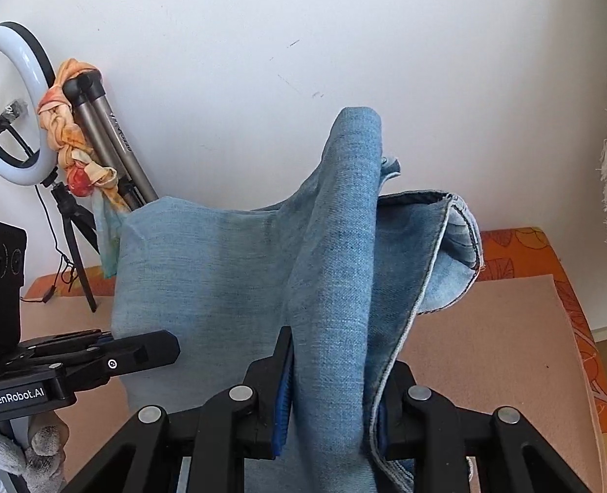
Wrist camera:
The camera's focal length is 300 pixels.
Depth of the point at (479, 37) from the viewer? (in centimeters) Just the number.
18
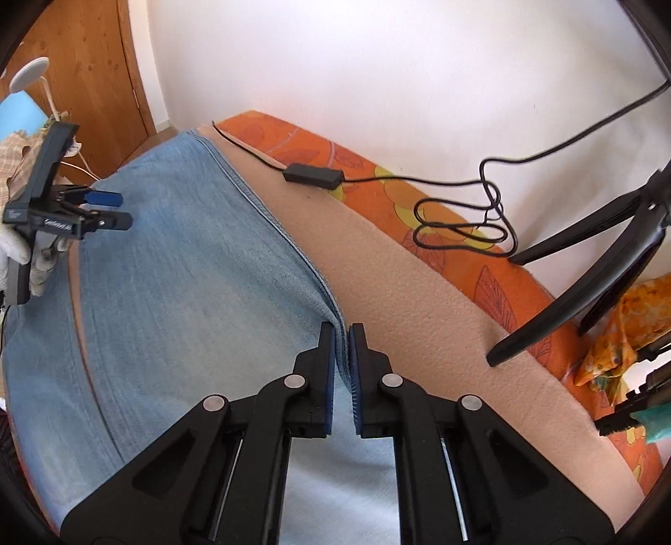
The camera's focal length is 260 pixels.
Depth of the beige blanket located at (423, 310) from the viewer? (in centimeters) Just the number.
18
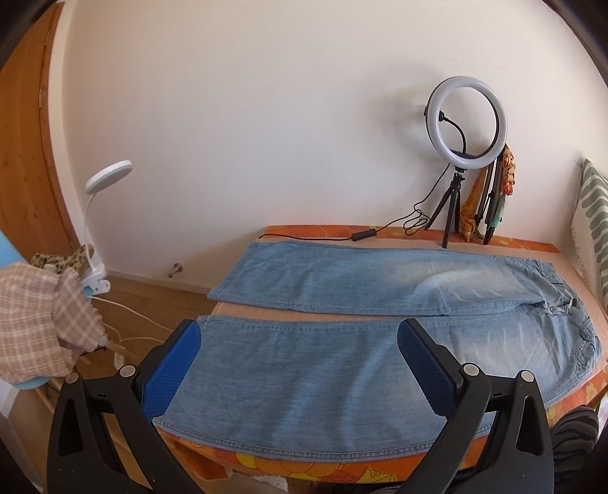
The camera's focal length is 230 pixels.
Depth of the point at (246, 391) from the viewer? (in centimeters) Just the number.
29
